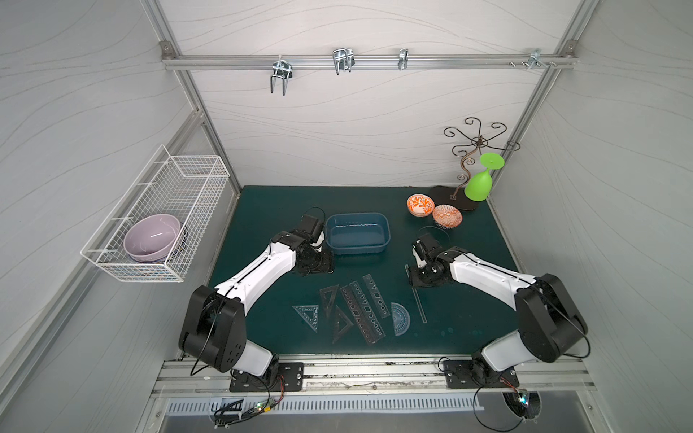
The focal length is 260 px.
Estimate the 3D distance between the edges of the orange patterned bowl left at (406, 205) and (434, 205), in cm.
11.6
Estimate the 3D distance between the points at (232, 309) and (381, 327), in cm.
54.2
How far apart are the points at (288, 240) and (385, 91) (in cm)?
62.4
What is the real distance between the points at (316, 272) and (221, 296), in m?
0.342
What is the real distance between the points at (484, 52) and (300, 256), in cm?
83.0
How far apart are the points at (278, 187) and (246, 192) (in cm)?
15.3
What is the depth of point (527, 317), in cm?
45.7
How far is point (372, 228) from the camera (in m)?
1.090
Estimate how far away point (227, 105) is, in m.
0.946
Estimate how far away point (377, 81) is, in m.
0.900
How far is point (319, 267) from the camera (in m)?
0.769
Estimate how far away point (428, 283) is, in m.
0.793
